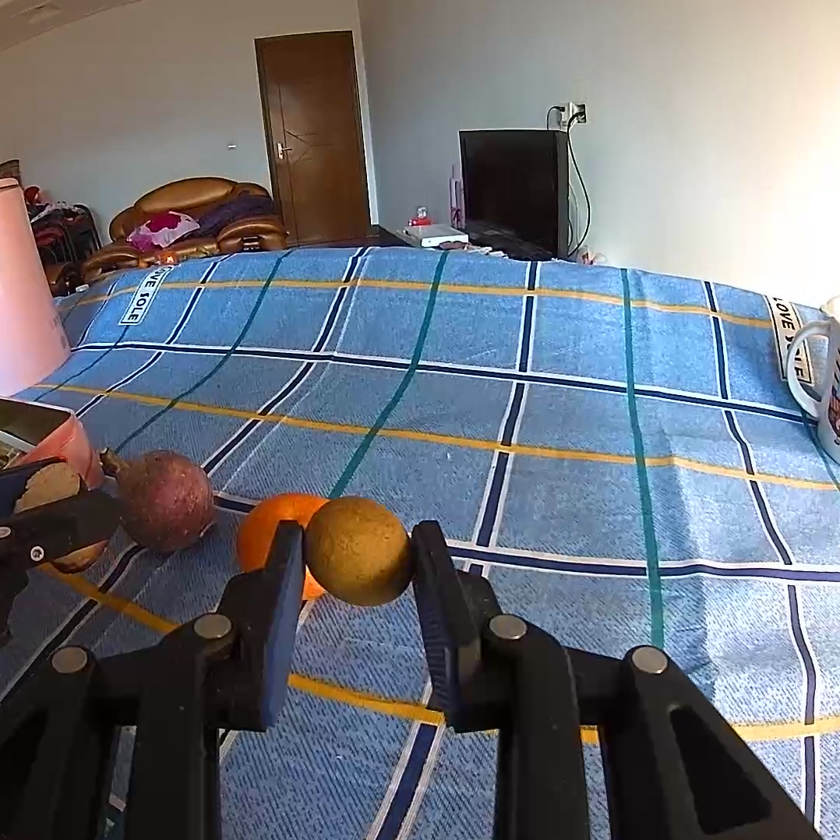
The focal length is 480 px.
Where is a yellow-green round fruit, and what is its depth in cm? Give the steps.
Pixel: (358, 558)
Opposite edges: (358, 497), (358, 605)
Apparent span = 605 - 497 = 108 px
True span ~ 2.6 cm
Distance from the camera = focal length * true span / apparent span = 480 * 2.6 / 108 = 11.6 cm
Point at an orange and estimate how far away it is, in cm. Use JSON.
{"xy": [255, 534], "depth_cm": 18.1}
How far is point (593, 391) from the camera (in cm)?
29.3
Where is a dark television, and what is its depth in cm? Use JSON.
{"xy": [514, 174], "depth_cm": 153.3}
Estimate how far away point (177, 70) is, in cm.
318.1
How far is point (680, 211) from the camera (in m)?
1.01
